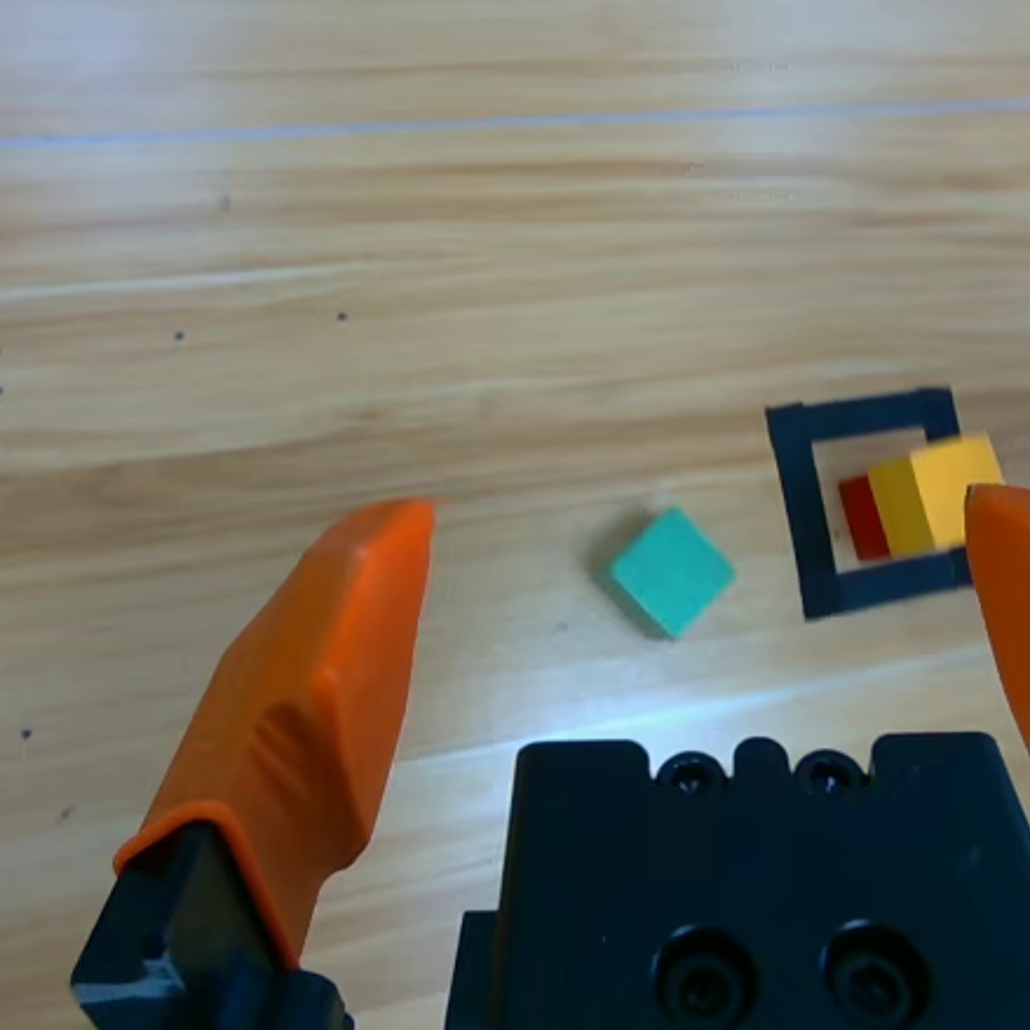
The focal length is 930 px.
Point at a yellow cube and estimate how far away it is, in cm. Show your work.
Position in the image: (916, 489)
Opposite edges: (926, 447), (954, 544)
Span in the image = sqrt((954 - 926)^2 + (544 - 447)^2) = 101 px
Real span ≈ 4.0 cm
Depth = focal length * real span / span in the image = 930 * 4.0 / 101 = 36.8 cm
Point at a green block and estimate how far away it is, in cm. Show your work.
Position in the image: (672, 571)
Opposite edges: (637, 537), (707, 607)
Span in the image = sqrt((707 - 637)^2 + (607 - 537)^2) = 99 px
Real span ≈ 4.1 cm
Depth = focal length * real span / span in the image = 930 * 4.1 / 99 = 38.5 cm
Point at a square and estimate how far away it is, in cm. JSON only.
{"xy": [796, 425], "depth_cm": 44.8}
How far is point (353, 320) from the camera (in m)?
0.408
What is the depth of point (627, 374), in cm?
43.3
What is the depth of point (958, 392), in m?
0.471
